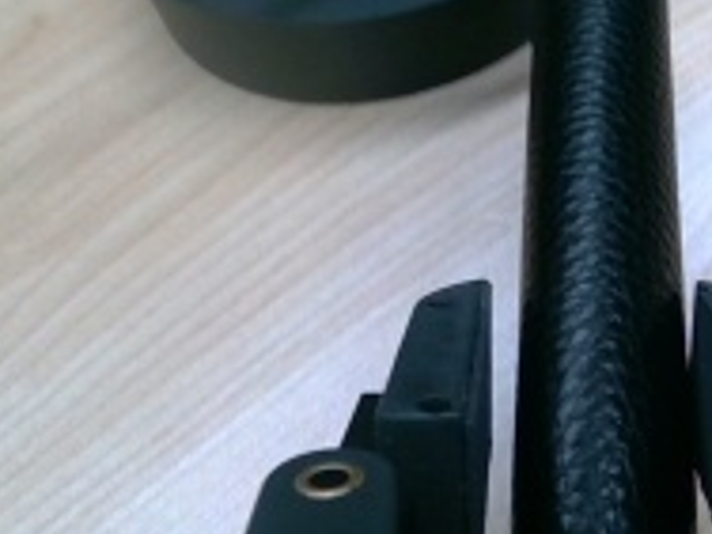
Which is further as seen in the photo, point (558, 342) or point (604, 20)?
point (604, 20)

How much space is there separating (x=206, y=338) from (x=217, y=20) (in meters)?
0.086

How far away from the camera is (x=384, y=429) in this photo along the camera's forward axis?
0.077 metres

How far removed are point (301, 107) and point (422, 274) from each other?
0.071 metres

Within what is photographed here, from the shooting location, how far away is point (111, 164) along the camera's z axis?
25.6 cm

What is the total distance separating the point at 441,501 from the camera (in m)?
0.078

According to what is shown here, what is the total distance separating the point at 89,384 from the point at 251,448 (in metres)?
0.048

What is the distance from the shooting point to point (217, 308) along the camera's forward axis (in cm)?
22.1

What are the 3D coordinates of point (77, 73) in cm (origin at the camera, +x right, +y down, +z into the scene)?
(-8.5, -6.0, 28.1)

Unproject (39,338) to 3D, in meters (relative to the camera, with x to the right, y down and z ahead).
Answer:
(-0.079, 0.019, 0.229)

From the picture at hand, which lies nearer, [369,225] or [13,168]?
[369,225]

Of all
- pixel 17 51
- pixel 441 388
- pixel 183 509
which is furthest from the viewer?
pixel 17 51

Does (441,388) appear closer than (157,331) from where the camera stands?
Yes

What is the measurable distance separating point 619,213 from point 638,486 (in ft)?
0.126

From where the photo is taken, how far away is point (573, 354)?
93 millimetres

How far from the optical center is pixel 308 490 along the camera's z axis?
7.3cm

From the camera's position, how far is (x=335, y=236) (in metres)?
0.223

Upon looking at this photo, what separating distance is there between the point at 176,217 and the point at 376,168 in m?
0.057

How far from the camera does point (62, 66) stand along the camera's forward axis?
11.21 inches

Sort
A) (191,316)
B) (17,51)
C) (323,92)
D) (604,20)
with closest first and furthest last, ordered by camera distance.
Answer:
(604,20) < (191,316) < (323,92) < (17,51)

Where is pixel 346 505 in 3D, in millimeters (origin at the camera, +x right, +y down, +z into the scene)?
(-1, 20, 69)

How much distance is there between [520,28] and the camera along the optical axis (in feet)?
0.773

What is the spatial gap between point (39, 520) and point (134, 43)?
0.499 feet
